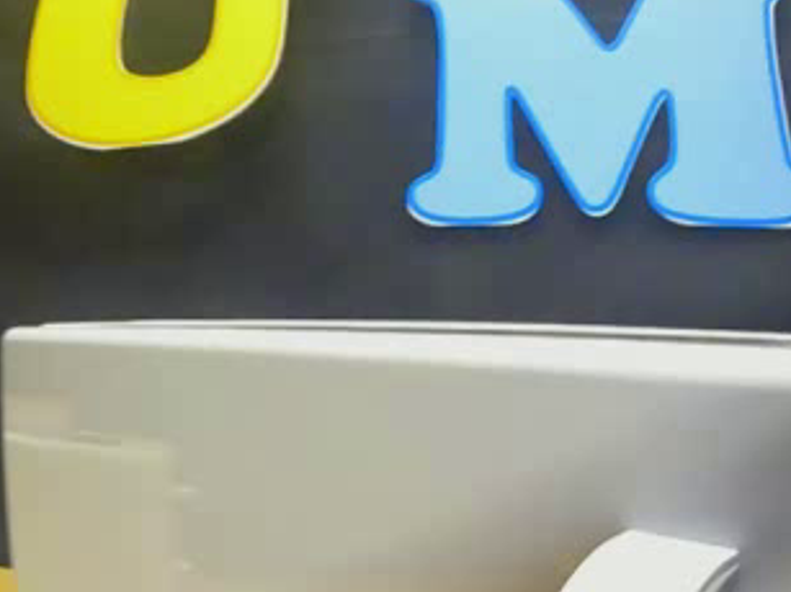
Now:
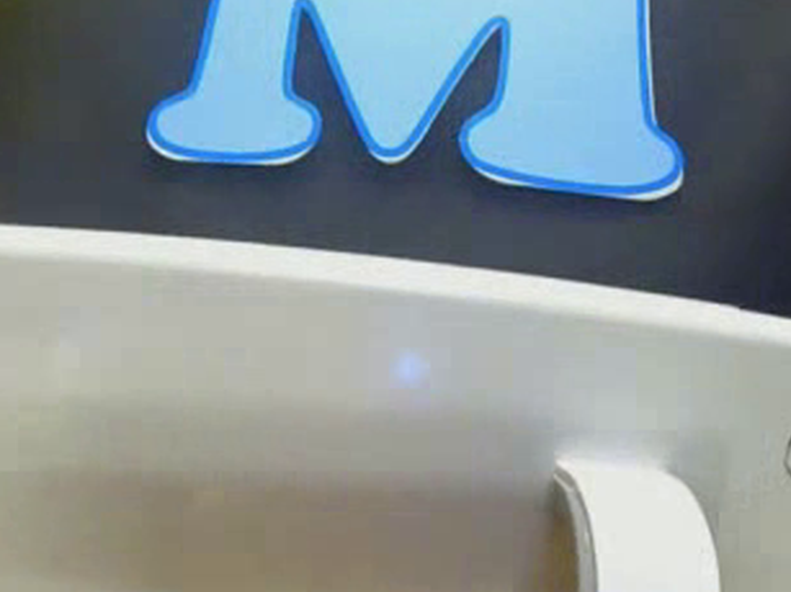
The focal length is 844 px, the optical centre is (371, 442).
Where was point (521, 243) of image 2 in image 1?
[704, 273]
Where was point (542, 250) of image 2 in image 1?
[720, 278]
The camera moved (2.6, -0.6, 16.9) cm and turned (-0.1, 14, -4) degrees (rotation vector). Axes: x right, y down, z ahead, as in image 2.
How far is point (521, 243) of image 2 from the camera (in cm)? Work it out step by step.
Same point in image 1: (704, 273)
Lens distortion: too large to triangulate
Depth by eye ≈ 47.8 cm
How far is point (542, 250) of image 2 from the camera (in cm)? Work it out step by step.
Same point in image 1: (720, 278)
Lens distortion: too large to triangulate
Depth by eye ≈ 47.8 cm
